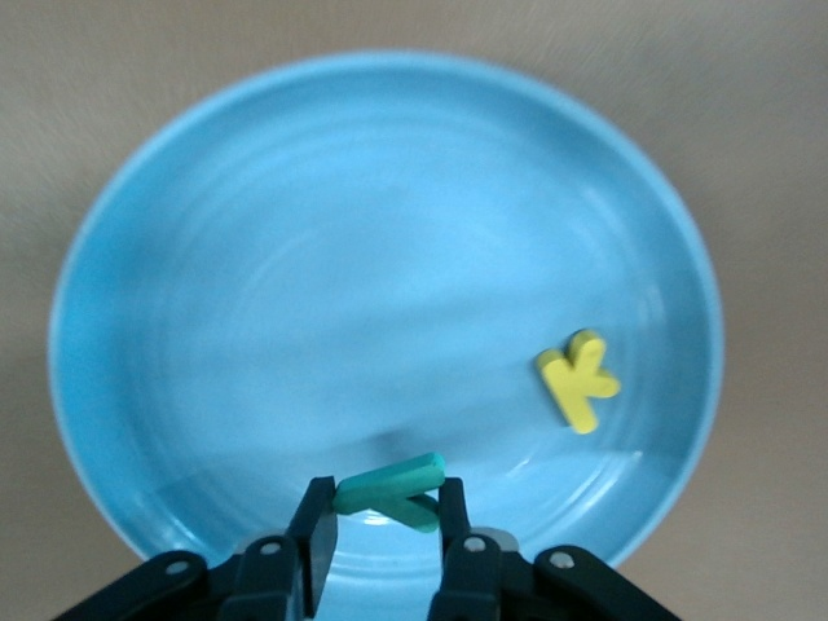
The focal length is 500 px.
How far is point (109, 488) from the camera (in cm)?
15.5
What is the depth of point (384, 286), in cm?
15.8
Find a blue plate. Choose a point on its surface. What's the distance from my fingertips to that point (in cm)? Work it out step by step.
Where the fingertips would meet: pixel (386, 505), depth ≈ 16.4 cm
Blue plate: pixel (322, 259), depth ≈ 15.4 cm
Ahead = object depth − fingertip depth = 15.4 − 16.4 = -1.0 cm
Right of the fingertips ≈ -1.9 cm
Down from the fingertips ≈ -8.0 cm
Straight-line distance = √(ahead² + right² + down²) = √((-1.0)² + (-1.9)² + (-8.0)²) = 8.3 cm
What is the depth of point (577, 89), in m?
0.145
